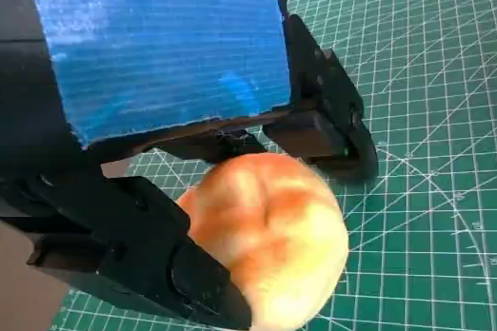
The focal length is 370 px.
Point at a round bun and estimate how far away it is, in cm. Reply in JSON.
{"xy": [268, 218], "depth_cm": 13.5}
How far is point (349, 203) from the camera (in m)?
0.174
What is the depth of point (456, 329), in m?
0.129
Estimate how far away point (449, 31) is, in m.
0.217
